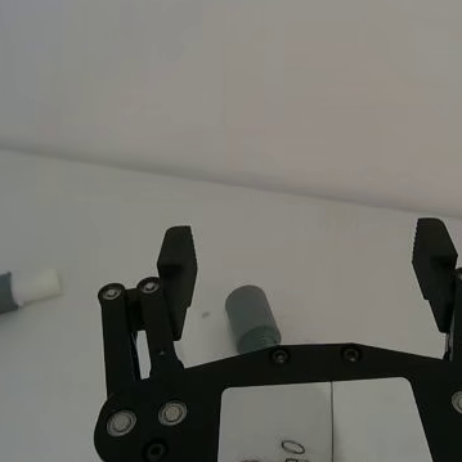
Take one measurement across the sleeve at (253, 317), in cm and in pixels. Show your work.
Real size: about 2.6 cm
Endpoints: (229, 324), (271, 312)
Apparent size = sqrt((271 - 229)^2 + (324 - 312)^2) = 44 px
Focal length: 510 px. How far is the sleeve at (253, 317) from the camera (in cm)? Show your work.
Distance = focal length * real size / apparent size = 510 * 2.6 / 44 = 30.1 cm
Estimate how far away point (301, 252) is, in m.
0.39
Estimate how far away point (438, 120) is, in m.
0.41
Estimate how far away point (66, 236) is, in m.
0.39
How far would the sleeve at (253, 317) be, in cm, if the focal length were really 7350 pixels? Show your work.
Distance = focal length * real size / apparent size = 7350 * 2.6 / 44 = 434.3 cm
